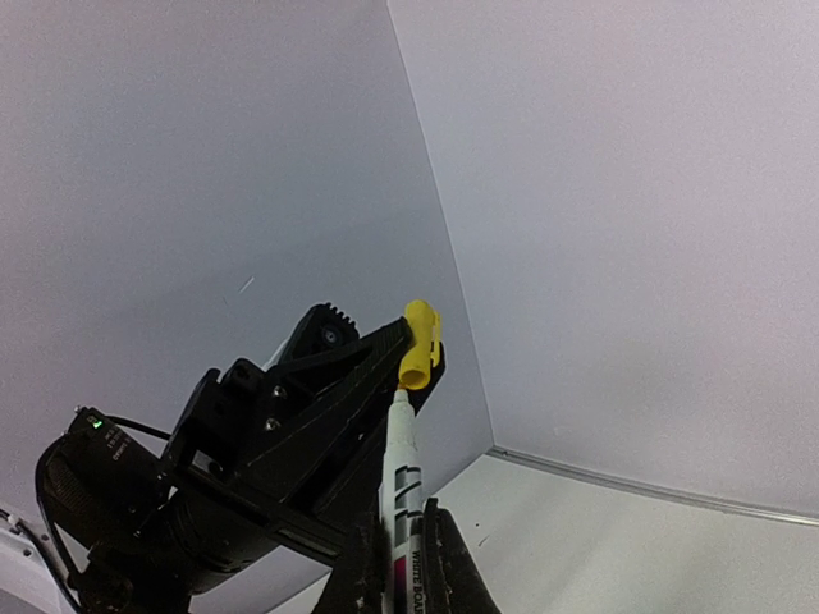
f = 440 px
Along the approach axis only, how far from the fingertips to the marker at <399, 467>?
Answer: 0.6in
